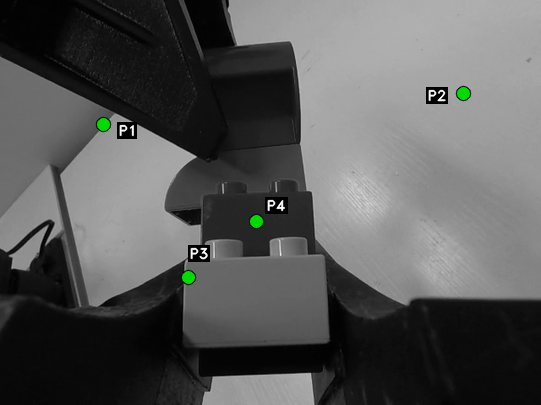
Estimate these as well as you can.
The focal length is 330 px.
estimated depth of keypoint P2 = 298 millimetres
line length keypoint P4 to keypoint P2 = 286 millimetres
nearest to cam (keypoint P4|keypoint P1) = Keypoint P4
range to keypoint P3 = 82 millimetres
